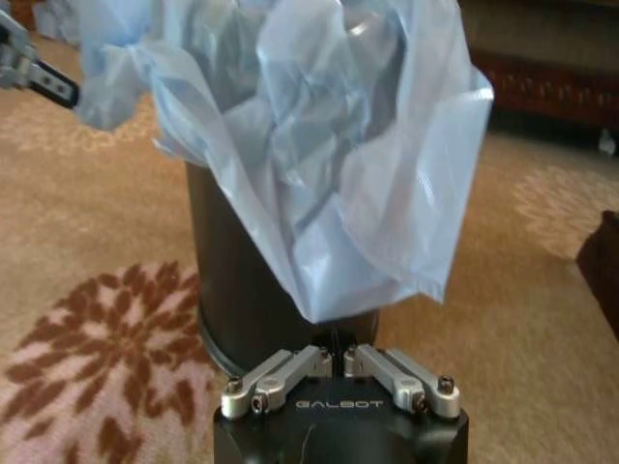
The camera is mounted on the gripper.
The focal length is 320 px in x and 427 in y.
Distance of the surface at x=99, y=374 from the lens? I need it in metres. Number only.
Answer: 0.312
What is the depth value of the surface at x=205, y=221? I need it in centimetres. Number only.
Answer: 27.6
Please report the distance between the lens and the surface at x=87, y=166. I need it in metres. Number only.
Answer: 0.565
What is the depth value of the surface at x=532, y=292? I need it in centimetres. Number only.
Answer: 45.8
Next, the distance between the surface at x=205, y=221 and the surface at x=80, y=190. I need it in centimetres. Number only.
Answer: 37.6
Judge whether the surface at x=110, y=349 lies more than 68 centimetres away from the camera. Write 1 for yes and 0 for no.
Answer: 0
